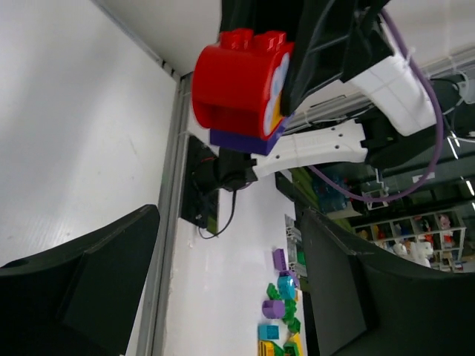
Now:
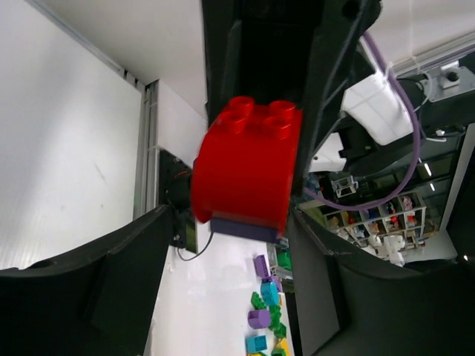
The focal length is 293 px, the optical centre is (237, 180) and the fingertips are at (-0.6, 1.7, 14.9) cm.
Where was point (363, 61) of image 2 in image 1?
[380, 41]
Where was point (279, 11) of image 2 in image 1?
out of view
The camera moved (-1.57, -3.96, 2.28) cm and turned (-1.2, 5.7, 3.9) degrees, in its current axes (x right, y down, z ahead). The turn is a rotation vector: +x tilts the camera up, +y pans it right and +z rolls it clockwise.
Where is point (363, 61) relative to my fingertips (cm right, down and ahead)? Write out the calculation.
Same point in image 1: (380, 41)
Lens distortion: small
Without the rotation = (380, 41) rotated by (1.2, -5.7, -3.9) degrees = (337, 31)
Parallax in y = 31 - 61 = -30 px
Pixels from centre = 31 - 180 = -149 px
Depth = (focal length × move down - pixels from centre × move ahead) / parallax = (293 × (-3.96) - (-149) × 2.28) / (-30) = (-1160.28 - (-339.72)) / (-30) = -820.56 / (-30) = 27.4 cm
Right of the camera ≈ 11.9 cm
Down from the camera ≈ -11.2 cm
From the fingertips = (right, down, depth) - fingertips = (11.9, -11.2, 27.4) - (-0.6, 1.7, 14.9) = (12.5, -12.9, 12.5) cm
Between the fingers? no
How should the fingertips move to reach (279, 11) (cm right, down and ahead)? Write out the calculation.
Same point in image 1: out of view, so can't triangulate
Depth ≈ 14.7 cm
Right of the camera = (x - centre x) × depth / focal length = (279 - 237) × 14.7 / 293 = 2.1 cm
Down from the camera = (y - centre y) × depth / focal length = (11 - 180) × 14.7 / 293 = -8.5 cm
From the fingertips = (right, down, depth) - fingertips = (2.1, -8.5, 14.7) - (-0.6, 1.7, 14.9) = (2.7, -10.2, -0.2) cm
Between the fingers? no
